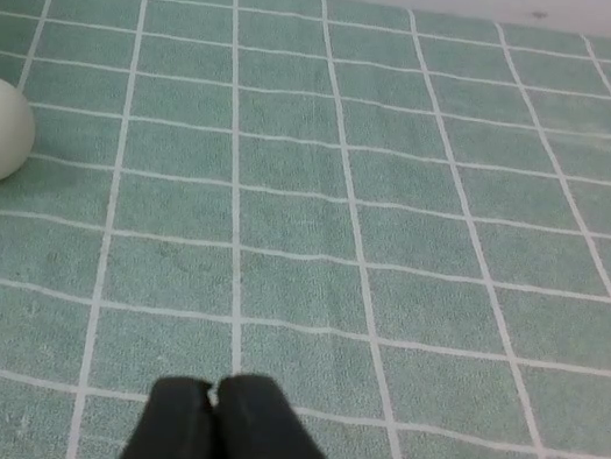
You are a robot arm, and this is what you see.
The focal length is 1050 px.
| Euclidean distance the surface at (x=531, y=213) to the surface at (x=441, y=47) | 14.5 centimeters |
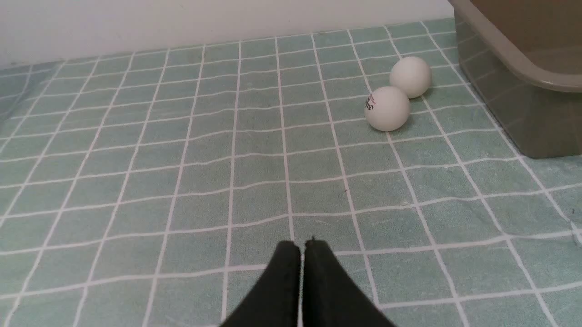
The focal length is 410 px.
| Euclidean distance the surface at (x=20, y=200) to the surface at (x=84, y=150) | 7.0 centimeters |
